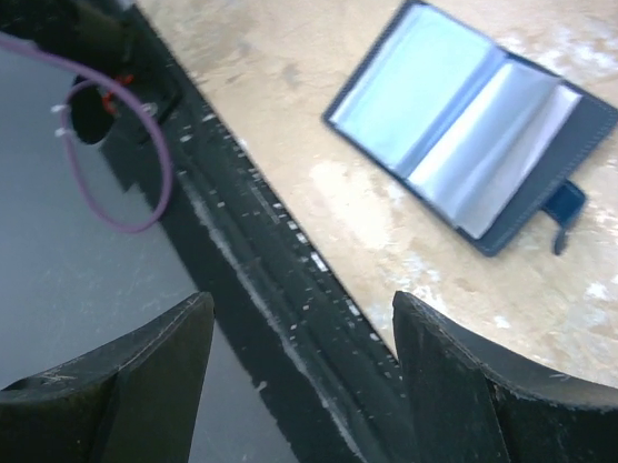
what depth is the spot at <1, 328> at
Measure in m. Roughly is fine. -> The depth is 0.54 meters.
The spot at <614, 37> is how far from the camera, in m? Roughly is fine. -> About 0.25 meters from the camera.
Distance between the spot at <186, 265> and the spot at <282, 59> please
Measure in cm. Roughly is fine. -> It's about 19 centimeters.
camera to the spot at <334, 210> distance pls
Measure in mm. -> Looks like 328 millimeters.
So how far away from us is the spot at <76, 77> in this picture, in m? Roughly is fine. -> Roughly 0.48 meters.
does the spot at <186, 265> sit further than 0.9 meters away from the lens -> nope
